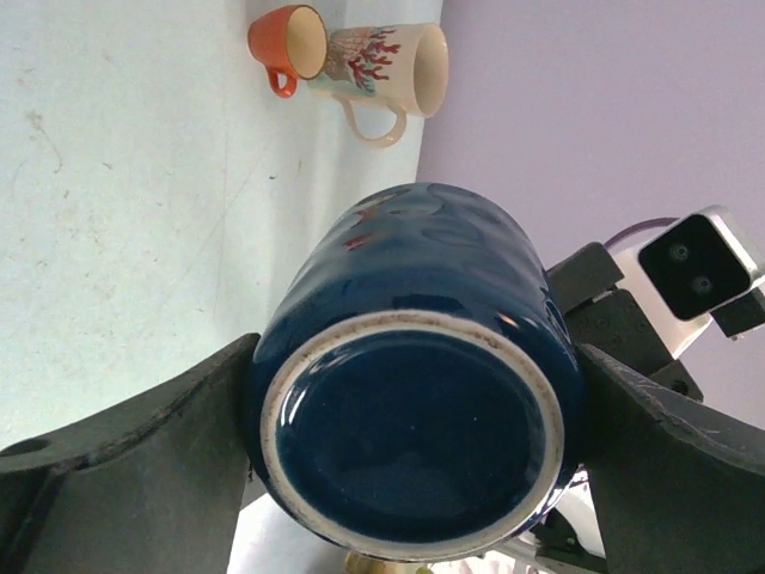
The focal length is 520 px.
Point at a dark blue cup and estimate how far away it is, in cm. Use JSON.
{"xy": [414, 395], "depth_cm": 11.1}
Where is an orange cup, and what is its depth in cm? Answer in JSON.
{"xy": [287, 35], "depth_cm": 45.7}
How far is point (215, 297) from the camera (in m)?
0.52
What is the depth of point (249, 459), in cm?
11.6
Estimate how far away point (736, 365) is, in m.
0.76
